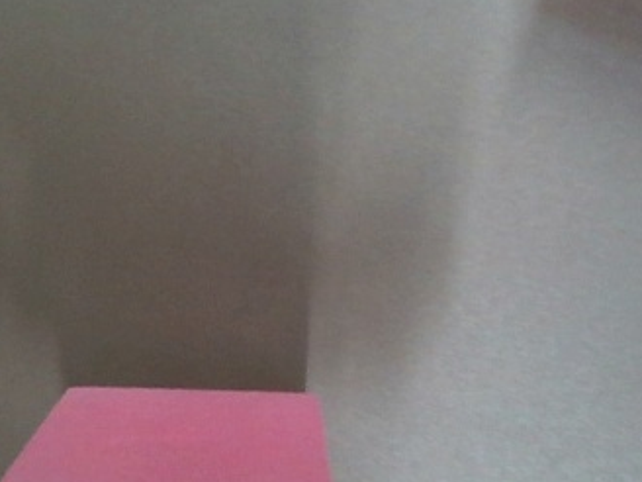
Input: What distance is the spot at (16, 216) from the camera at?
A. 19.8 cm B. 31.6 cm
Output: A
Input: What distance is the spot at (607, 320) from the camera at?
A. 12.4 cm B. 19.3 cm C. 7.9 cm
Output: B
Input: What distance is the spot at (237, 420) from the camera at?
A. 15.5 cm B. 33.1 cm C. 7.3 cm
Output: A
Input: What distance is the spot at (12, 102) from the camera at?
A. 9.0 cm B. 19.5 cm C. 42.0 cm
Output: B
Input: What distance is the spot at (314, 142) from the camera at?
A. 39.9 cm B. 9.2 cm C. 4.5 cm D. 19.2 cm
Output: D
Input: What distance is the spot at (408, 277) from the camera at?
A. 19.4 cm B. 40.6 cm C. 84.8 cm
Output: A
